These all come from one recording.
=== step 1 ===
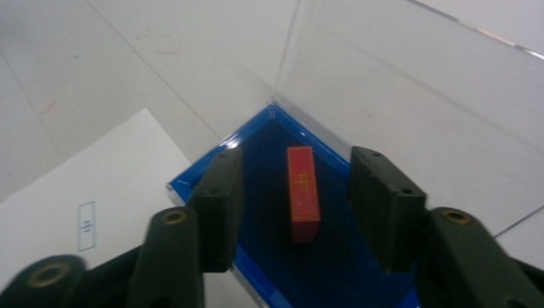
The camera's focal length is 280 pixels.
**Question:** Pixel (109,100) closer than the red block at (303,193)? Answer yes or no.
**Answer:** No

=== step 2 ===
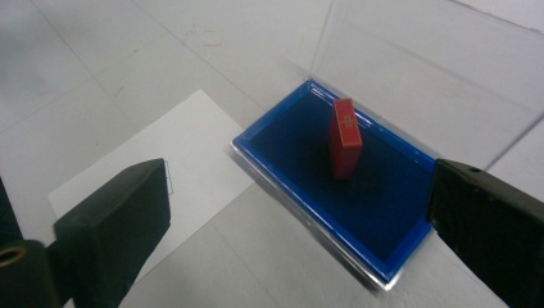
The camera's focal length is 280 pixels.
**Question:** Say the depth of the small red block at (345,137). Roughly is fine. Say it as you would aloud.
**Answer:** One hundred forty-six millimetres

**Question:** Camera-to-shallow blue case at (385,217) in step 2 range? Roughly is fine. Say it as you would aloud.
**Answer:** One hundred sixty-six millimetres

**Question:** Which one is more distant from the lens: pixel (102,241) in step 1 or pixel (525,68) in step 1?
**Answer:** Pixel (525,68) in step 1

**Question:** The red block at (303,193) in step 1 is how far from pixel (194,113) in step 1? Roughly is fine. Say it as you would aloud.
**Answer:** One hundred twenty-six millimetres

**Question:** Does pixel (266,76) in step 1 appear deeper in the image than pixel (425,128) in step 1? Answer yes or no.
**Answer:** Yes

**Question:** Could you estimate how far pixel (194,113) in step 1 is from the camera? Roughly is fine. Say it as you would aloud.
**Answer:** Two hundred five millimetres

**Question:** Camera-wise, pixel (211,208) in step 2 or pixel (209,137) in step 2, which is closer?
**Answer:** Pixel (211,208) in step 2

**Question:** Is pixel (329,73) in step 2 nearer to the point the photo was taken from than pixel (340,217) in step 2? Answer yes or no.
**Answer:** No

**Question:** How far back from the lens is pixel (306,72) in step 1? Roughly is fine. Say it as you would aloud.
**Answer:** Two hundred seventeen millimetres

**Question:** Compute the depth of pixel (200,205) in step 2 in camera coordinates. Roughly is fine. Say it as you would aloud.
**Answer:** One hundred ninety-nine millimetres

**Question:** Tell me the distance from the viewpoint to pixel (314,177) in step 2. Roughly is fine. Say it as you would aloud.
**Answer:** One hundred eighty-three millimetres

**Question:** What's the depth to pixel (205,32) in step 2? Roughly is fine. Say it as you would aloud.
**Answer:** Two hundred ninety-seven millimetres

